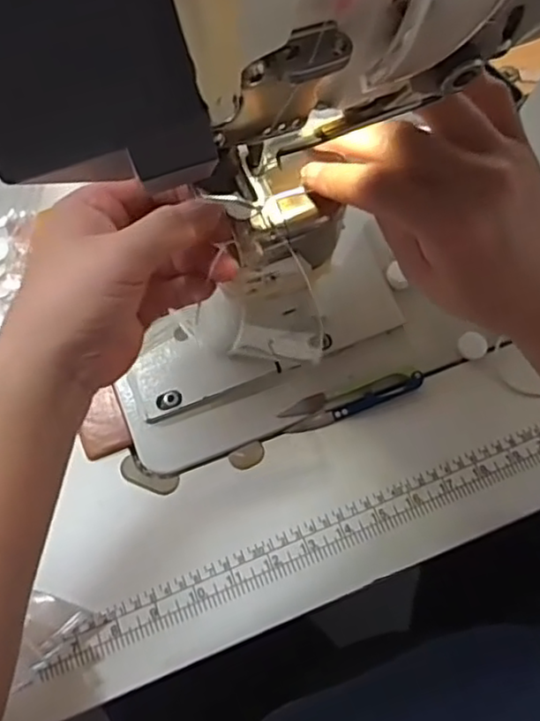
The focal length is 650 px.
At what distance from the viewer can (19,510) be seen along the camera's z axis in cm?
27.9

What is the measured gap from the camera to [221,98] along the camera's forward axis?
16.7cm

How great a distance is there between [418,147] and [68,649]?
353 millimetres

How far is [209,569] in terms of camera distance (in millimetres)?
423

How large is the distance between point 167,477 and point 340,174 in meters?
0.253

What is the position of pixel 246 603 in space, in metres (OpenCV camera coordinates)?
(-0.015, 0.155, 0.417)

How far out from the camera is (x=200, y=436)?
45.2cm

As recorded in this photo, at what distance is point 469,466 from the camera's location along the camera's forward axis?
1.453 ft

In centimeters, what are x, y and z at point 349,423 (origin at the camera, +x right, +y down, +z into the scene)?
(5.6, 4.4, 45.4)

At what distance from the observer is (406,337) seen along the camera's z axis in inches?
18.53

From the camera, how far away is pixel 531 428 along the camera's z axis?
0.448 metres

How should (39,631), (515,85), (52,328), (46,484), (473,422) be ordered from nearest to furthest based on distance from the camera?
(52,328) < (46,484) < (39,631) < (473,422) < (515,85)

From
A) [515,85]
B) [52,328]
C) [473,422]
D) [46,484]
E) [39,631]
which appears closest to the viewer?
[52,328]

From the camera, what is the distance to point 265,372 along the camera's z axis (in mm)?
457

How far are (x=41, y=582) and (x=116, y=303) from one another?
0.231 metres

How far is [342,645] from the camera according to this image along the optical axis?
62.0cm

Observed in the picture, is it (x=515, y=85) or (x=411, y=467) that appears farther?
(x=515, y=85)

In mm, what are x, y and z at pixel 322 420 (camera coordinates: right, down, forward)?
(37, 42, 455)

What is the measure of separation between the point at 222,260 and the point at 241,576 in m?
0.221

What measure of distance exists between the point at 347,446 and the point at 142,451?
0.463ft

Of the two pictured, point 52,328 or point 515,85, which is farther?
point 515,85
